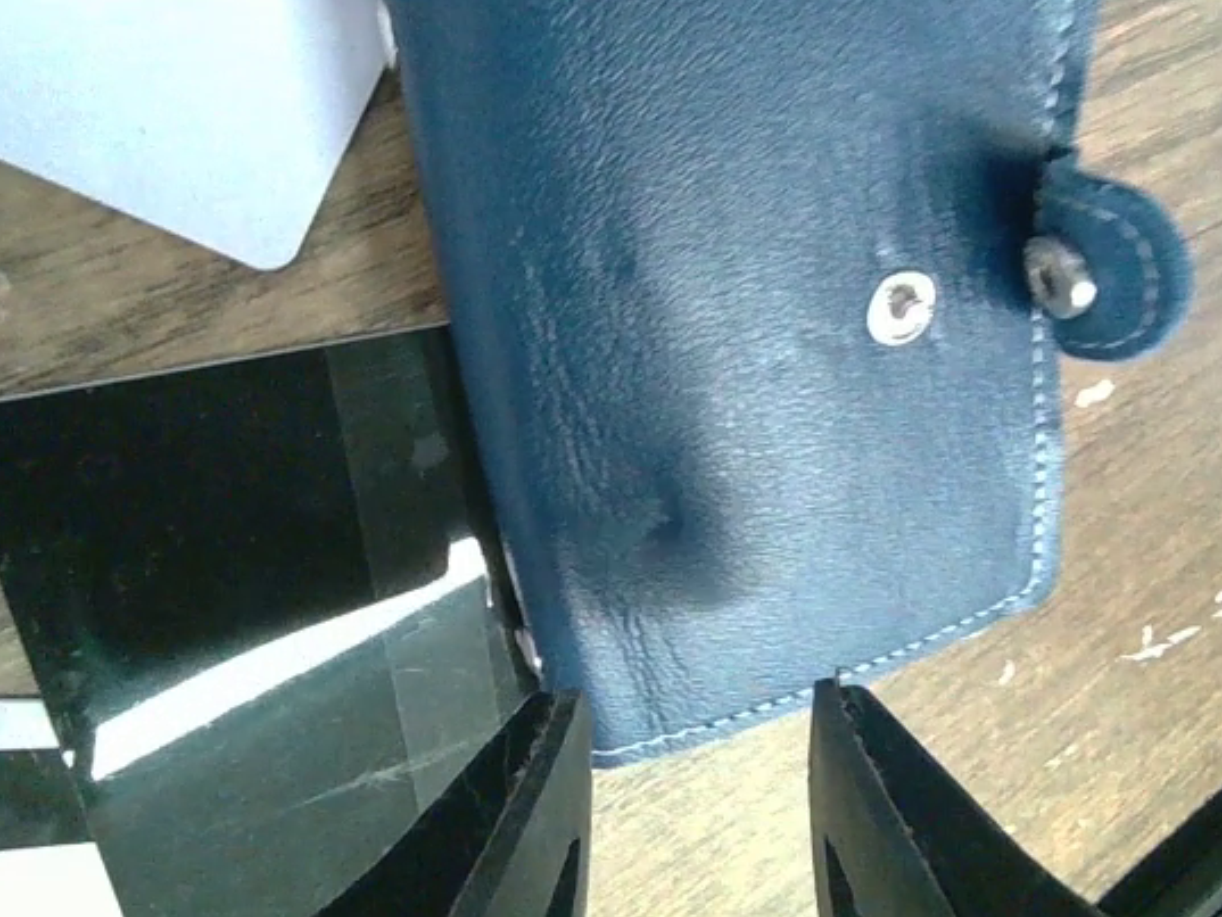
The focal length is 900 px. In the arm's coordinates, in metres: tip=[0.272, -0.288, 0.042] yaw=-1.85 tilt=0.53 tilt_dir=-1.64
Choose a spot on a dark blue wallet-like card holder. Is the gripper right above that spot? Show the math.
Dark blue wallet-like card holder: at (745, 112)
Going straight down, the gripper lands at: (636, 664)
Offset right in the image ~ 0.012 m
Offset up in the image ~ 0.064 m
Image right, in the arm's axes = (cos(yaw), sin(yaw)) = (cos(-1.85), sin(-1.85)) = (-0.276, -0.961)
Image up, in the arm's axes = (-sin(yaw), cos(yaw)) = (0.961, -0.276)
Move = offset right * image right + offset up * image up = 0.012 * (-0.276, -0.961) + 0.064 * (0.961, -0.276) = (0.058, -0.029) m
Target = tip + move = (0.272, -0.288) + (0.058, -0.029) = (0.330, -0.317) m
Length of the move = sqrt(0.058**2 + (-0.029)**2) = 0.065 m
Lined up (within 0.02 m)? 0.065 >= 0.02, so no
